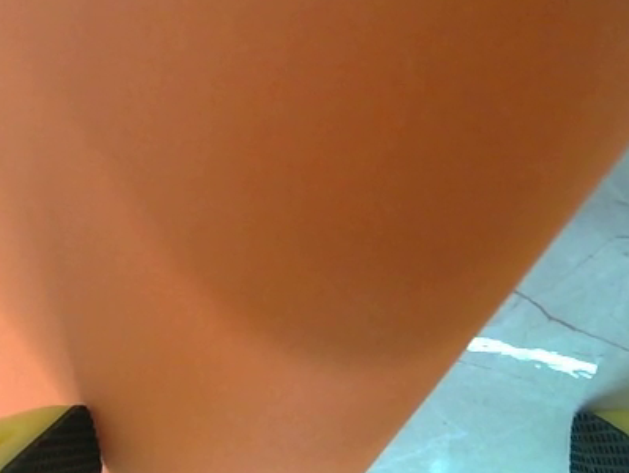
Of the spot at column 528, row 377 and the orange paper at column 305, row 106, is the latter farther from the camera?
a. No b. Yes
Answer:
a.
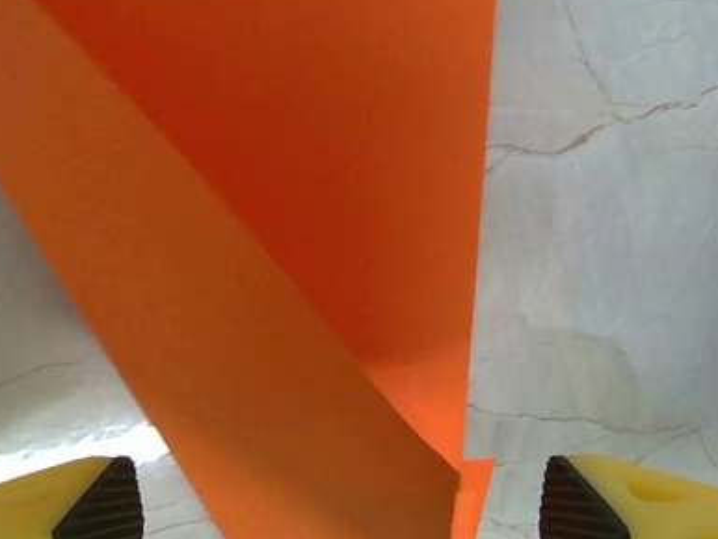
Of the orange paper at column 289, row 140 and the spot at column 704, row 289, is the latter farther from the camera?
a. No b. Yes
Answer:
b.
